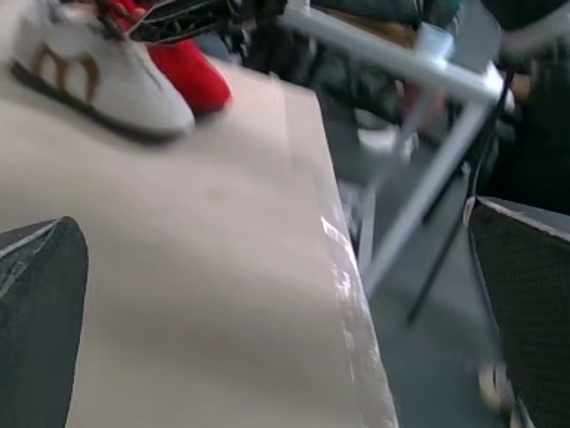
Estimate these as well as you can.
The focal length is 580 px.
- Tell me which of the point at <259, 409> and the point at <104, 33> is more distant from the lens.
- The point at <104, 33> is the farther one.
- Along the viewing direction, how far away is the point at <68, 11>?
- Roughly 421 mm.
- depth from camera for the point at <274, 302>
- 347 mm or so.
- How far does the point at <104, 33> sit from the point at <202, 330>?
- They're about 246 mm apart.
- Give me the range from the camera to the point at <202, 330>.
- It's about 303 mm away.
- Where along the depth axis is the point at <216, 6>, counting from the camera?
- The depth is 388 mm.
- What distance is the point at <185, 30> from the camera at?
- 404 mm.
